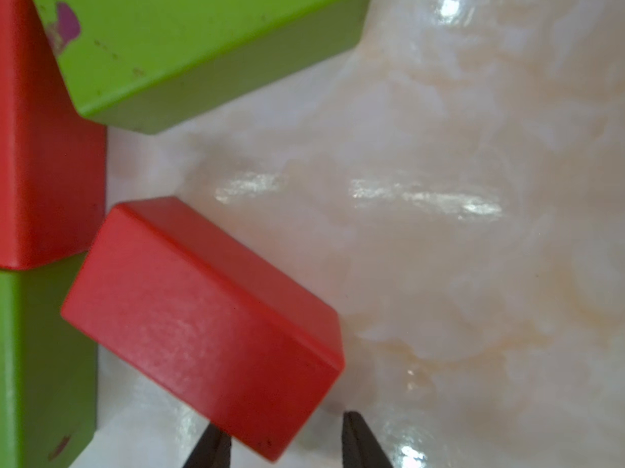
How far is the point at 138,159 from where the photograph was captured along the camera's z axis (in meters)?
0.096

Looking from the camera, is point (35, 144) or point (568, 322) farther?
point (568, 322)

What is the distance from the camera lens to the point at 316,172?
0.098 meters

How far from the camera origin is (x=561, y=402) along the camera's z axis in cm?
10.7

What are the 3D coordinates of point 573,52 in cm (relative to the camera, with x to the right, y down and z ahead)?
(6.7, -4.3, 9.5)

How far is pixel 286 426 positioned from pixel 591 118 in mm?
106

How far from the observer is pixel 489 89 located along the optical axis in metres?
0.096

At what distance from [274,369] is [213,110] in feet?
0.221

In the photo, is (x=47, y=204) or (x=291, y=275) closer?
(x=47, y=204)

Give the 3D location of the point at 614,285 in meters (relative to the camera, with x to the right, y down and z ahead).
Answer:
(0.084, 0.014, 0.103)

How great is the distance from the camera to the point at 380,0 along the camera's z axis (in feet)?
0.304

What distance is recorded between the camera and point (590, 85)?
96 millimetres

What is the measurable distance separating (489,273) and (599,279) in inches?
1.16

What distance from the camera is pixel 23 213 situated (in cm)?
7.0

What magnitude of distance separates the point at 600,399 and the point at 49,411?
0.511 feet

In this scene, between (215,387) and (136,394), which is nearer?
(215,387)

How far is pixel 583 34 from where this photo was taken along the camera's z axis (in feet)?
0.311

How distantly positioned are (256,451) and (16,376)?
59 mm

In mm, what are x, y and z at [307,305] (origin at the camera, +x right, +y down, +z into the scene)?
(-2, 17, 90)

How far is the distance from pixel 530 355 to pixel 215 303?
9.3cm

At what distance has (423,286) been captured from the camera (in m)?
0.102
